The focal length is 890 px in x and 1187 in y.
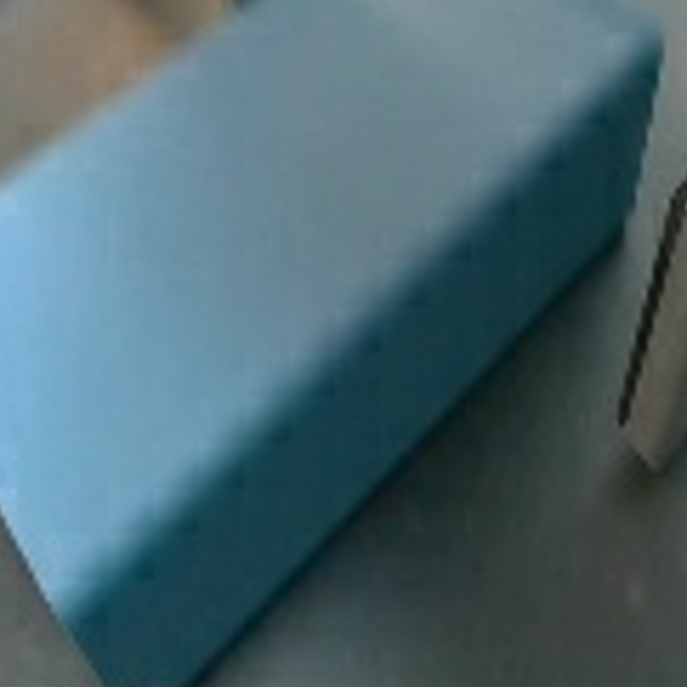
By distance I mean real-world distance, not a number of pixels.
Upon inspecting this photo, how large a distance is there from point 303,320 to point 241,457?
0.015 meters

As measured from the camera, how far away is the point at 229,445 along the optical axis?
0.102m

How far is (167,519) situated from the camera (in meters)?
0.100

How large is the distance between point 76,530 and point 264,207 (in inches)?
1.55

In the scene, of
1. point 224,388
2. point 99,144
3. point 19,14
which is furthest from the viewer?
point 19,14

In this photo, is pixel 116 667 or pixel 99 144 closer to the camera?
pixel 116 667

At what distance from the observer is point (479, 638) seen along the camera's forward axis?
12.0 centimetres

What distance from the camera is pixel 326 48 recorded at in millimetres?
131

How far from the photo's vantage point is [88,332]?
4.35 inches

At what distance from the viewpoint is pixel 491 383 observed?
0.139 metres

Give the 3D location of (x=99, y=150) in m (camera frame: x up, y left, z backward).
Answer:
(0.020, 0.033, -0.125)

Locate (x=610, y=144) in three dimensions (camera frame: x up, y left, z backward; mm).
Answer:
(22, -40, -130)

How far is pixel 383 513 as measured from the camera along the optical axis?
0.428 feet

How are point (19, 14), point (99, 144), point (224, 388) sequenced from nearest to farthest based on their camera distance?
point (224, 388) → point (99, 144) → point (19, 14)

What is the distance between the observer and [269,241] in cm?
11.5

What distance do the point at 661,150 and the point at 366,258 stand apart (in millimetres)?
74

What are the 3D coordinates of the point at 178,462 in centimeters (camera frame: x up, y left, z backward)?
(-1.0, 1.8, -10.1)

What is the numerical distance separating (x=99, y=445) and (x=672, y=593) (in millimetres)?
78

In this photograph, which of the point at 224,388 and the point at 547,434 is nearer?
the point at 224,388

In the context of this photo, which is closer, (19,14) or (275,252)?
(275,252)

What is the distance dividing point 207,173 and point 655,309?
0.062 m

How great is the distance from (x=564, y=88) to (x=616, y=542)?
0.161 feet

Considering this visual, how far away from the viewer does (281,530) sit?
0.381 feet
